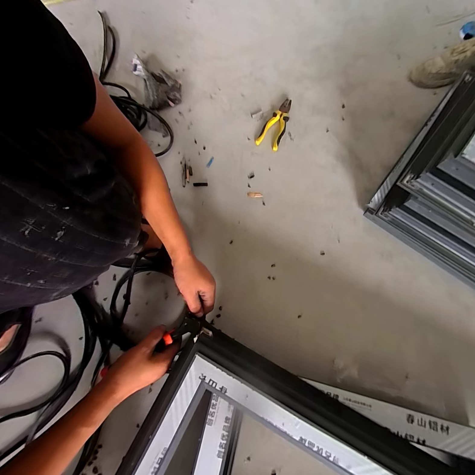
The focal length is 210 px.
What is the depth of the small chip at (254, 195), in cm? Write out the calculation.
Edges: (247, 194), (262, 195)
Real size parallel to the image plane ≈ 4.4 cm
Size in the image = √((262 − 247)² + (195 − 194)²) = 15 px
Depth = focal length × real size ÷ size in the image = 210 × 4.4 ÷ 15 = 61.6 cm
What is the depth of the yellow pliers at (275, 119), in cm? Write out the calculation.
Edges: (291, 100), (271, 147)
Real size parallel to the image plane ≈ 16.1 cm
Size in the image = √((291 − 271)² + (147 − 100)²) = 51 px
Depth = focal length × real size ÷ size in the image = 210 × 16.1 ÷ 51 = 66.3 cm
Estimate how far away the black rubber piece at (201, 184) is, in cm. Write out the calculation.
Edges: (192, 184), (208, 184)
Real size parallel to the image plane ≈ 4.4 cm
Size in the image = 208 − 192 = 16 px
Depth = focal length × real size ÷ size in the image = 210 × 4.4 ÷ 16 = 57.8 cm
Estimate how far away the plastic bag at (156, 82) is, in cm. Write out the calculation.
Edges: (136, 54), (158, 111)
Real size parallel to the image plane ≈ 20.3 cm
Size in the image = √((158 − 136)² + (111 − 54)²) = 61 px
Depth = focal length × real size ÷ size in the image = 210 × 20.3 ÷ 61 = 69.9 cm
